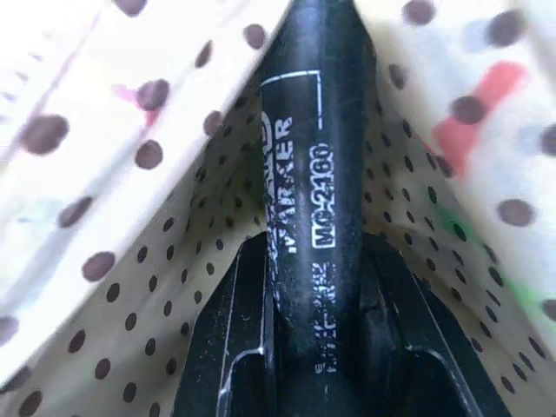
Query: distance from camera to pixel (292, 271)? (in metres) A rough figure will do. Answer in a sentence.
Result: The range from the camera to pixel (292, 271) is 0.06 metres.
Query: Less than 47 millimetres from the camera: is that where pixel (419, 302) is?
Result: No.
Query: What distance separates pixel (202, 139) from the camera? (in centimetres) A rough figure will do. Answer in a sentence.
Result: Looking through the camera, pixel (202, 139) is about 6 centimetres away.
